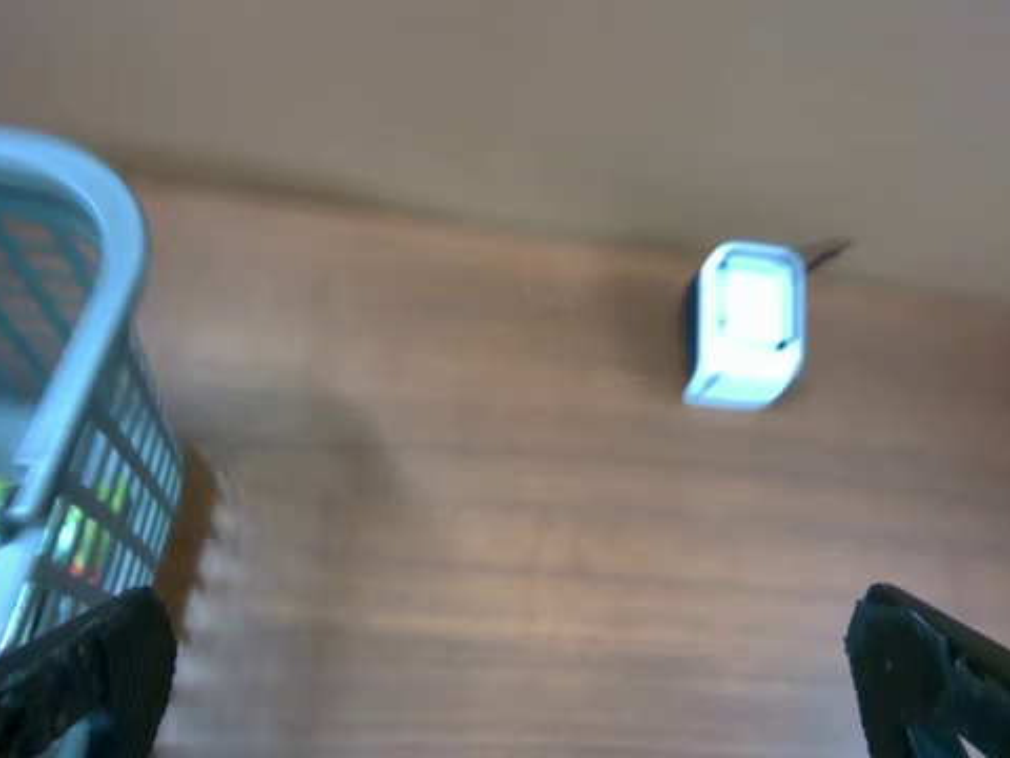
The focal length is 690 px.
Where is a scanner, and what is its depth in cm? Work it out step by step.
Pixel: (745, 325)
Edge pixels: (762, 408), (766, 243)
Apparent span = √((766 − 762)² + (408 − 243)²) = 165 px
Real span ≈ 14.9 cm
Depth = focal length × real span / apparent span = 690 × 14.9 / 165 = 62.3 cm
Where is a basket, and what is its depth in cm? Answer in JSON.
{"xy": [74, 234], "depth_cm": 34.2}
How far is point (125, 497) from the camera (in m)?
0.376
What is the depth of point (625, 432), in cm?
61.2
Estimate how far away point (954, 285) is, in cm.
72.6
